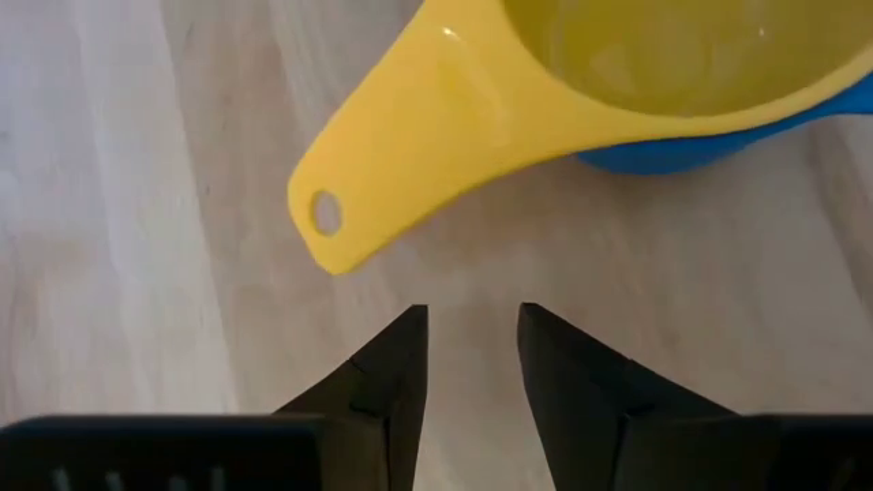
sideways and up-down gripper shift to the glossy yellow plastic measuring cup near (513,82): 0 centimetres right / 6 centimetres up.
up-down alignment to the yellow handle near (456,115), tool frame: 5 centimetres up.
